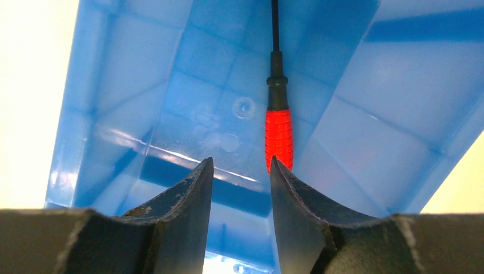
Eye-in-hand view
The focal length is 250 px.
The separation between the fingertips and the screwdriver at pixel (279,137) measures 61 mm.
